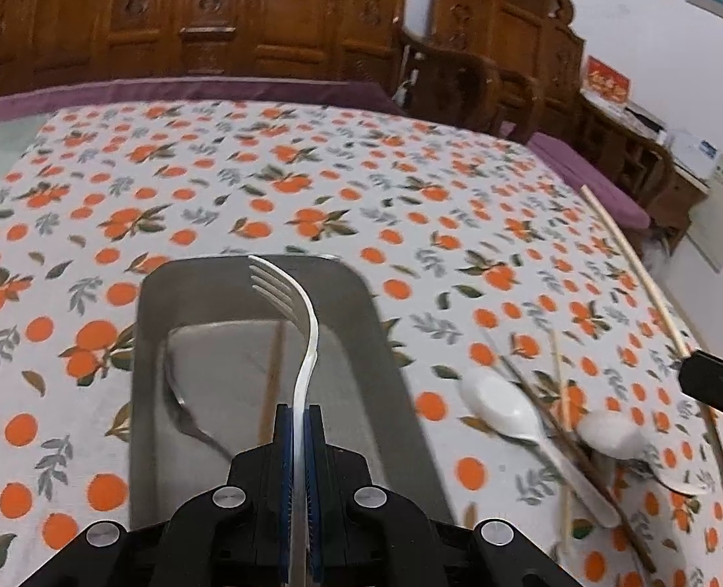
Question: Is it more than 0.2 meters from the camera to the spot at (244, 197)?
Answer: yes

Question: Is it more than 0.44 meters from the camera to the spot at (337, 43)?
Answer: yes

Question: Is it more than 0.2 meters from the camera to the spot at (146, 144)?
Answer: yes

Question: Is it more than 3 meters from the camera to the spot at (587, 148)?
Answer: no

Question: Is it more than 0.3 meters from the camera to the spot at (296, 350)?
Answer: no

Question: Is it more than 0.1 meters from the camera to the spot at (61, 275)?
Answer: yes

